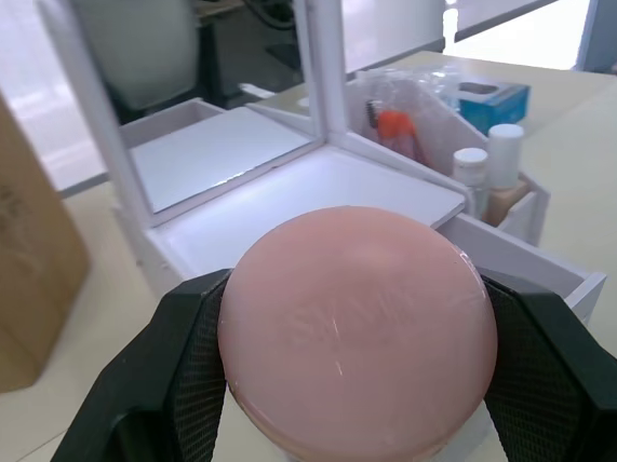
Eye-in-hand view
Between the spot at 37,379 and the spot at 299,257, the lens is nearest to the spot at 299,257.
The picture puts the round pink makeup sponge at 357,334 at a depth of 7.3 centimeters.
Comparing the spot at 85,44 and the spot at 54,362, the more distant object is the spot at 54,362.
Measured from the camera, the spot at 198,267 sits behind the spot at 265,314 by 16.9 centimeters.
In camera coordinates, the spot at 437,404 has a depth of 6.9 centimeters.
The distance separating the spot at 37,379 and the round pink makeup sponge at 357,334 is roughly 36.2 centimeters.
